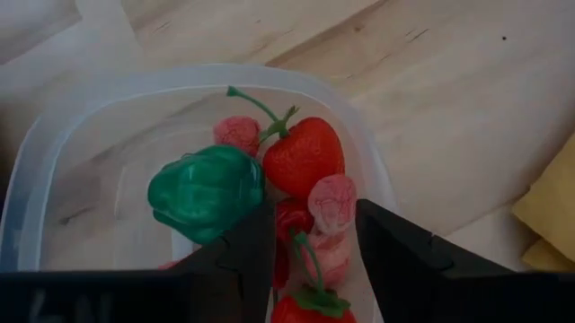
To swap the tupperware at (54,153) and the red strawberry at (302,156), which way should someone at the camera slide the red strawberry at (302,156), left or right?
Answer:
Left.
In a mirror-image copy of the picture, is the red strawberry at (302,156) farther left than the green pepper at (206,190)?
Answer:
Yes.
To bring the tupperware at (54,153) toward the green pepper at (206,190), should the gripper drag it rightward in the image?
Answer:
Yes.
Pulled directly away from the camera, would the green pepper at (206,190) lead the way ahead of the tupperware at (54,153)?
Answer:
No.
